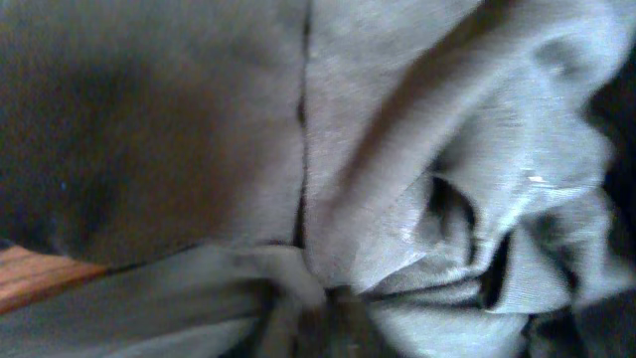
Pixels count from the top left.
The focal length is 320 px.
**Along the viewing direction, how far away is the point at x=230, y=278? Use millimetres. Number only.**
96

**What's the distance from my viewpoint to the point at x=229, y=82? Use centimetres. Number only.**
8.5

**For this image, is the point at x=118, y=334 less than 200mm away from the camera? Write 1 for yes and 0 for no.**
1

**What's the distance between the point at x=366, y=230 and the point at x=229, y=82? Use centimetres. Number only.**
5.5

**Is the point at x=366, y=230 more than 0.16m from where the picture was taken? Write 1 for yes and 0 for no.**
0

